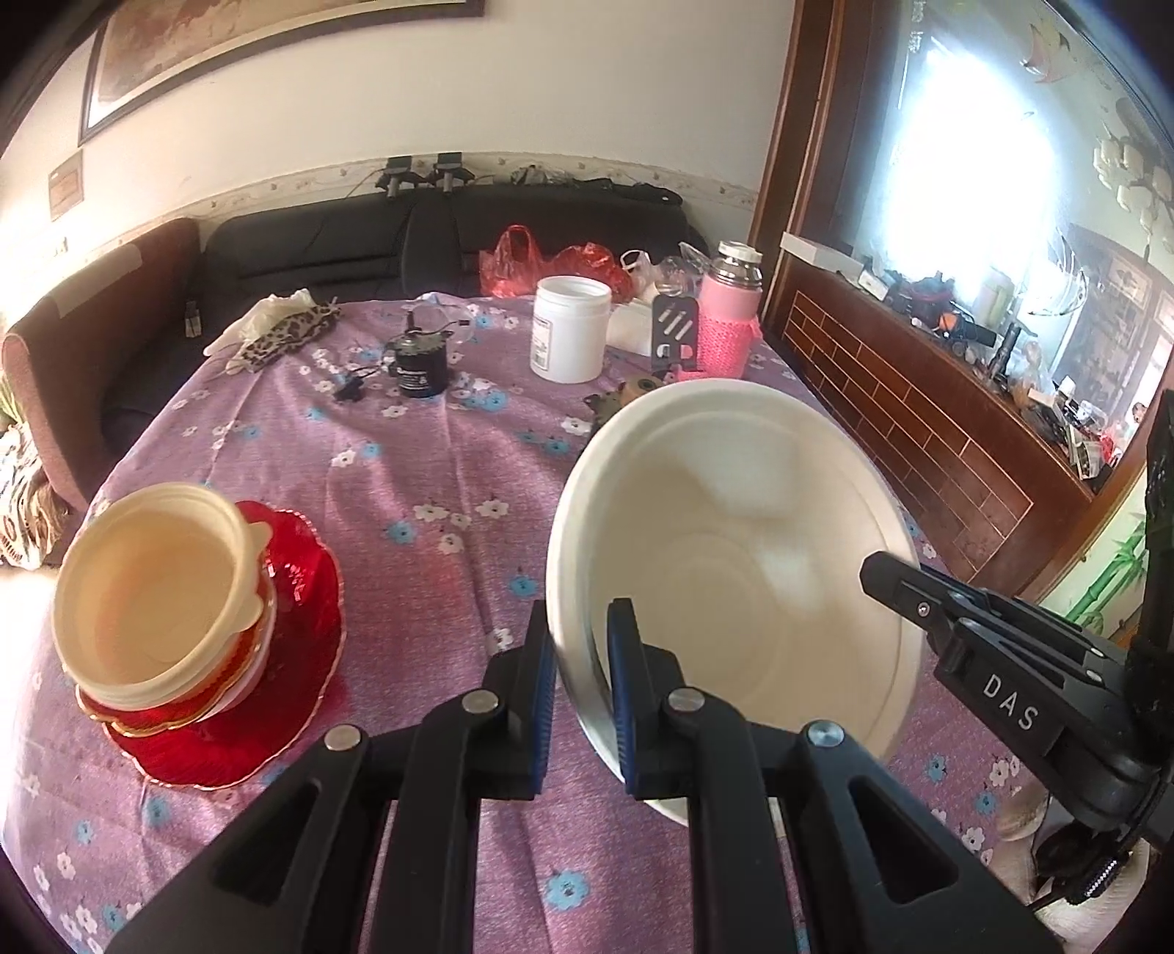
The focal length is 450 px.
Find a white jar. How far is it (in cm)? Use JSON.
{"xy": [572, 310], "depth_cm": 44.1}
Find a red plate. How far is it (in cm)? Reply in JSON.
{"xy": [295, 677], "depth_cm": 21.3}
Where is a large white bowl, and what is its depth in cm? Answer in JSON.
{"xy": [719, 505], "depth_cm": 17.4}
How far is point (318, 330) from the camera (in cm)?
53.6
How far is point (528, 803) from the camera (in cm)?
19.8
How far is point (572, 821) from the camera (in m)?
0.192
